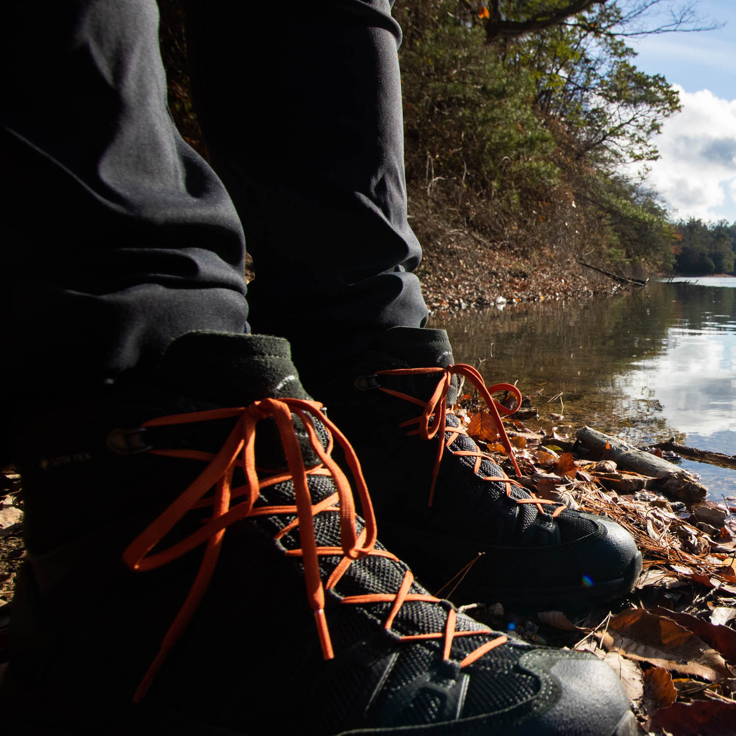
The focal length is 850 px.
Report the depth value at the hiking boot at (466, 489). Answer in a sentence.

The distance from the camera to the hiking boot at (466, 489) is 63.9 centimetres.

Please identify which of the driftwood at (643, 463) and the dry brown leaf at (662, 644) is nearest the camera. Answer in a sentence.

The nearer to the camera, of the driftwood at (643, 463) and the dry brown leaf at (662, 644), is the dry brown leaf.

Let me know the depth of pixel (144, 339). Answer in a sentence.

Measured from the camera, pixel (144, 339) is 48.9 centimetres away.

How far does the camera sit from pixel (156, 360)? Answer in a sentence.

Pixel (156, 360) lies at roughly 49.8 centimetres from the camera.

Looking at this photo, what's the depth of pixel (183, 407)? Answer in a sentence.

Pixel (183, 407) lies at roughly 49.2 centimetres from the camera.

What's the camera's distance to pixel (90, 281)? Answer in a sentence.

Pixel (90, 281) appears at a camera distance of 47.7 centimetres.

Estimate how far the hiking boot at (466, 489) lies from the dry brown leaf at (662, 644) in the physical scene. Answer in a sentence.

The 3D distance between the dry brown leaf at (662, 644) and the hiking boot at (466, 489) comes to 17.1 centimetres.

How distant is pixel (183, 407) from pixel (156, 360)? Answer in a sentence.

The vector from pixel (156, 360) to pixel (183, 407) has a length of 3.3 centimetres.

